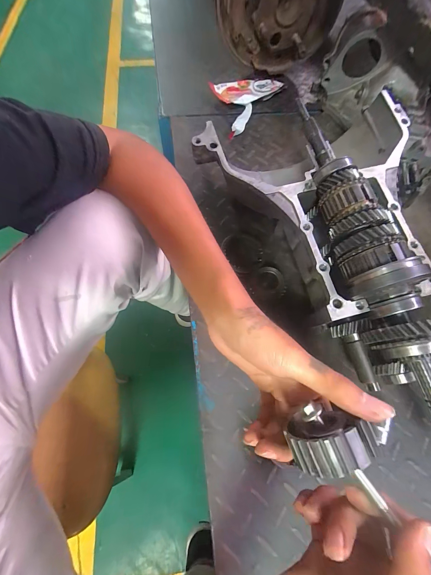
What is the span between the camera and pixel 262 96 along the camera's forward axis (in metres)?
0.583

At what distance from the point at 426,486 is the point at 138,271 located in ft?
1.450

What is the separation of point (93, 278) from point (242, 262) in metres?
0.209

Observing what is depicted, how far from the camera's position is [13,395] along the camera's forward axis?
0.394 meters

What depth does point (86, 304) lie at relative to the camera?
0.342 metres

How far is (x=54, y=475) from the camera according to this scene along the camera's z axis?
49.1 centimetres

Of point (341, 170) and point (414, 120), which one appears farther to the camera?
point (414, 120)

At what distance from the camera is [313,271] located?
29.8 centimetres

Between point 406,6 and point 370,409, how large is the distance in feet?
1.927

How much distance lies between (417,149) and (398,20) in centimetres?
22.0

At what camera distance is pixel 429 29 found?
1.285 ft

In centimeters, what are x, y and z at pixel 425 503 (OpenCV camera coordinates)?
(23.5, 24.2, 28.6)

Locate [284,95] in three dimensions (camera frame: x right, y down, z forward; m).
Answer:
(0.163, -0.452, 0.602)

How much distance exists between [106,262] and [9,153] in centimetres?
13.3

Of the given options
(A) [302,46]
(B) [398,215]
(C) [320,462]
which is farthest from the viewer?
(A) [302,46]

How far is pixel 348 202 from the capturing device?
0.286 m

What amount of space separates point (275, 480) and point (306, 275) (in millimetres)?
243

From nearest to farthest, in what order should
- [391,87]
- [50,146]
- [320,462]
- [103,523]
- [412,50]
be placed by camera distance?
[320,462], [50,146], [412,50], [391,87], [103,523]

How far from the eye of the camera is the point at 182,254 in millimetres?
283

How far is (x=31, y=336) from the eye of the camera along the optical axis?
1.164 ft

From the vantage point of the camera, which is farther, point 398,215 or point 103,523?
point 103,523

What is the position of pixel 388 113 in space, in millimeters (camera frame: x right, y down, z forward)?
(250, -252, 370)

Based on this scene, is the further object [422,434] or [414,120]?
[414,120]
